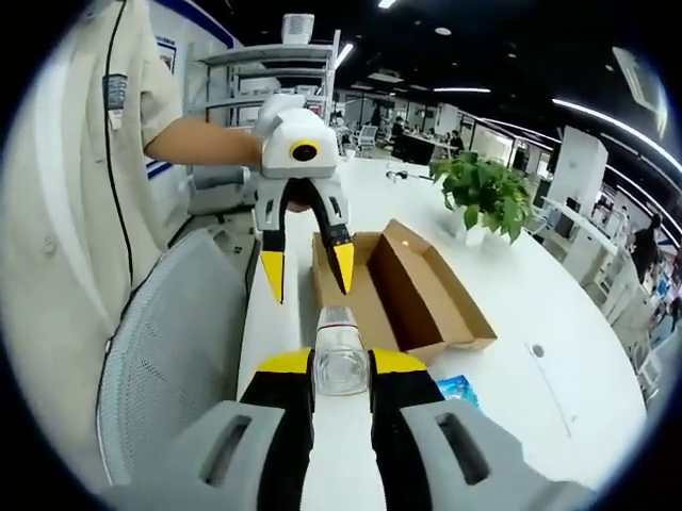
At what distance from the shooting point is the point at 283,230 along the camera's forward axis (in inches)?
8.50

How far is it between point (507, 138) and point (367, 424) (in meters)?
6.727

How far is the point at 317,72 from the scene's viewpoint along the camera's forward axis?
262.3cm

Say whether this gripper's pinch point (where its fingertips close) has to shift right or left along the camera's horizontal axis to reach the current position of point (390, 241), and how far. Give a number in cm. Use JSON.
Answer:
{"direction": "right", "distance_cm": 9.2}

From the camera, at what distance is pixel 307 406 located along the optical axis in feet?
0.207

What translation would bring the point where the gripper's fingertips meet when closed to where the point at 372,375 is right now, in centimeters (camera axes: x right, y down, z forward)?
(0.2, -0.1, -4.1)

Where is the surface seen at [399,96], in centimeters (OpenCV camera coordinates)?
(162.6, -444.4, 515.9)

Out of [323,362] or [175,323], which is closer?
[323,362]

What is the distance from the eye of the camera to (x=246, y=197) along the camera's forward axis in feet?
5.245

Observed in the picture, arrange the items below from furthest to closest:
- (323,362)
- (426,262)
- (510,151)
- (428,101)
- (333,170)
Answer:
(428,101)
(510,151)
(426,262)
(333,170)
(323,362)

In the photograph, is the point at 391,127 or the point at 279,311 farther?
the point at 391,127

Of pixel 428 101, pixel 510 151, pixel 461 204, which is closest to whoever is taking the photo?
pixel 461 204

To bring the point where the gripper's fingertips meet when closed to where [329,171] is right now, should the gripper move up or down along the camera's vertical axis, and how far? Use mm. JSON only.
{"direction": "up", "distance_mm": 139}

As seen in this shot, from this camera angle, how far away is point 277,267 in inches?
7.89

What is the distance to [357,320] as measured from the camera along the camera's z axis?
392 millimetres

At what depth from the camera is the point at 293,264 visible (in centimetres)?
51.3

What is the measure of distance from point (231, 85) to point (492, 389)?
4083mm

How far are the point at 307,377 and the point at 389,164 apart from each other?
1.667m

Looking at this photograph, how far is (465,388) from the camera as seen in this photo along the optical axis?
249mm

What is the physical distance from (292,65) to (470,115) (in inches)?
191.13

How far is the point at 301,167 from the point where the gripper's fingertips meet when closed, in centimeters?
16.9

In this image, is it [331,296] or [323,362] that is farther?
[331,296]

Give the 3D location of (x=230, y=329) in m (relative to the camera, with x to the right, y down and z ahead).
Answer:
(-0.196, 0.138, 0.345)

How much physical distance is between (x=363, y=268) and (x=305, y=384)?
448 mm

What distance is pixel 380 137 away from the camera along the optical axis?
17.519 feet

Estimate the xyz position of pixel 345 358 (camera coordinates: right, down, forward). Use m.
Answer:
(0.002, 0.050, 0.096)

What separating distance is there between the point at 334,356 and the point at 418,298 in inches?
10.74
